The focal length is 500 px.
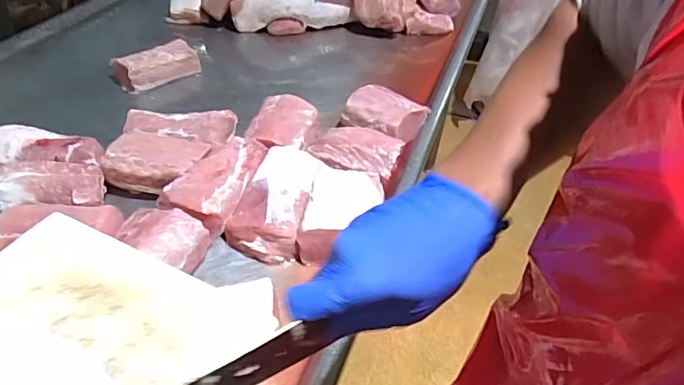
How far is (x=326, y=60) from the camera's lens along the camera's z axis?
1522 millimetres

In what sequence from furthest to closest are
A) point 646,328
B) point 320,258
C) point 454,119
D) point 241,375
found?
point 454,119
point 320,258
point 241,375
point 646,328

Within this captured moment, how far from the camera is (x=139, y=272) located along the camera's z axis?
0.51 m

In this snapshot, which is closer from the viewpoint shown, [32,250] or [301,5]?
[32,250]

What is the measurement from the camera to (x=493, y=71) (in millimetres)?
2589

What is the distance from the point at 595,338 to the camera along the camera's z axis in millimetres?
217

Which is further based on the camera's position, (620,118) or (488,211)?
(488,211)

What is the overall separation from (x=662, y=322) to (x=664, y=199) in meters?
0.04

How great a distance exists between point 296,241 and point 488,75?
211.9 centimetres

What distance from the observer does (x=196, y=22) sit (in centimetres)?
150.2

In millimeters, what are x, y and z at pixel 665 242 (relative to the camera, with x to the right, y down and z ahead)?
(115, 18, 195)

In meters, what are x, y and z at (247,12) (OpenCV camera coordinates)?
(-0.276, -0.519, 1.425)

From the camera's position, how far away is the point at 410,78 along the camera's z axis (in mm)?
1536

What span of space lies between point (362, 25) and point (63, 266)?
3.905 feet

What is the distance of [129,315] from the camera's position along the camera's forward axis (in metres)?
0.47

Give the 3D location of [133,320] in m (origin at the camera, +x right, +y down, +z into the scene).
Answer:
(-0.200, 0.122, 0.463)

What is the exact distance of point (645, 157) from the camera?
206 millimetres

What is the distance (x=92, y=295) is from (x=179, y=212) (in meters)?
0.27

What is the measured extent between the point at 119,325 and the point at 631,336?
0.41 meters

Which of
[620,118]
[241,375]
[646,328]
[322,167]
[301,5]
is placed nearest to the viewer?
[646,328]

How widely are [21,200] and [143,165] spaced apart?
19.8 cm

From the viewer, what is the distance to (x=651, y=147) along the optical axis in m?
0.20

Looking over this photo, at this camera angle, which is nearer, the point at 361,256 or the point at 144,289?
the point at 361,256
